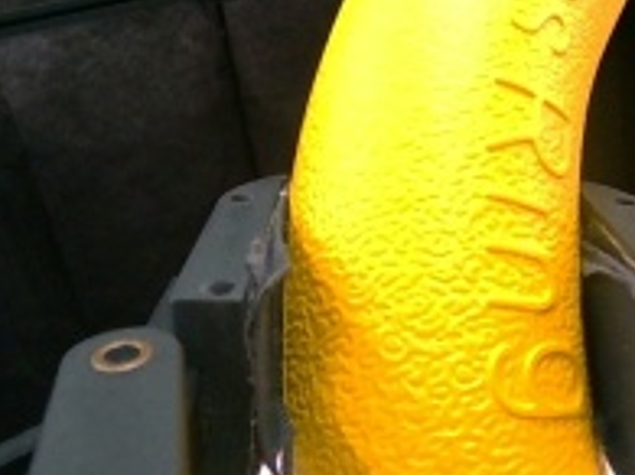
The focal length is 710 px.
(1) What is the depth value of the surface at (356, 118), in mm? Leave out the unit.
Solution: 84
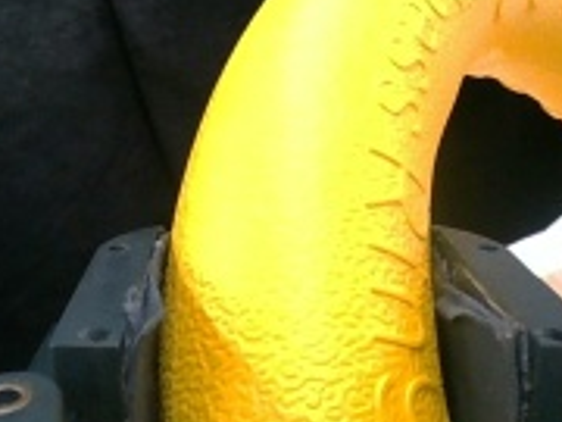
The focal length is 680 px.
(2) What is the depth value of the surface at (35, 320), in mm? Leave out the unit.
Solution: 1247
